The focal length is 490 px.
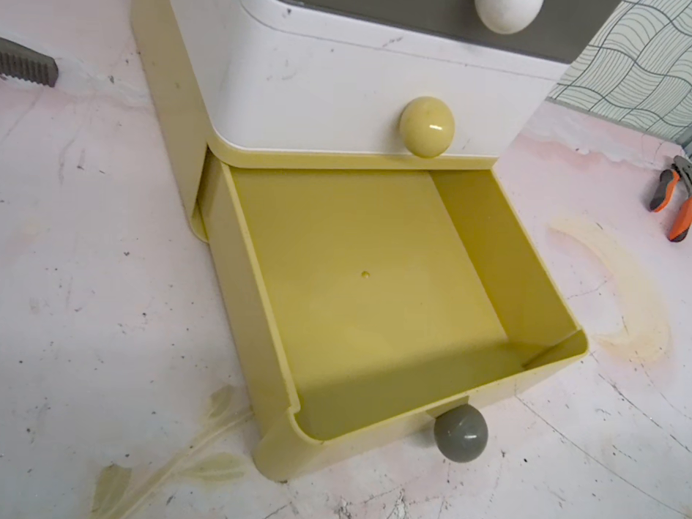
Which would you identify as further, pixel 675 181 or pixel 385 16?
pixel 675 181

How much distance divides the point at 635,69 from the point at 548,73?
0.475 metres

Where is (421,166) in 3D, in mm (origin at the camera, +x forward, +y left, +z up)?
(304, -48, 53)

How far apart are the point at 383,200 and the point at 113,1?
9.35 inches

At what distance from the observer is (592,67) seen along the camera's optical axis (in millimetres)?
628

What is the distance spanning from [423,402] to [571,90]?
533 mm

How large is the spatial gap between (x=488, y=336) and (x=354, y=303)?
0.102 meters

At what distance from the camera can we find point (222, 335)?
0.271 metres

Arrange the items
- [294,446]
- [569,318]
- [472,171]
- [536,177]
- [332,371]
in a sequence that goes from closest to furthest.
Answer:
[294,446] < [332,371] < [569,318] < [472,171] < [536,177]

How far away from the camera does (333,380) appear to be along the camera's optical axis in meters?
0.276

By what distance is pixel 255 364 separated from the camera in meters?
0.240

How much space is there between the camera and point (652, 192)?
589 millimetres

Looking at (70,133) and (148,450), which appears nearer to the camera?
(148,450)

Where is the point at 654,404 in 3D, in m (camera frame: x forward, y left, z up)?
(0.372, -0.251, -0.110)

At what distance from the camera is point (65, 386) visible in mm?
229

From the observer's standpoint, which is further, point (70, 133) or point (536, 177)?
point (536, 177)

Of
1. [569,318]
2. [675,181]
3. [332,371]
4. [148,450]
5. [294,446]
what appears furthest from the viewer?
[675,181]

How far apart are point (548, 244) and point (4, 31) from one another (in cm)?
42.3

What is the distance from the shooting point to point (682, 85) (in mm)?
679

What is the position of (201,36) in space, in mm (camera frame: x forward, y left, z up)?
(245, 66, 97)

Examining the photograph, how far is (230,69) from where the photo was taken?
0.718 ft

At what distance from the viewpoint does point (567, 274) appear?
1.385ft

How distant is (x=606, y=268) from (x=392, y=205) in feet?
0.773
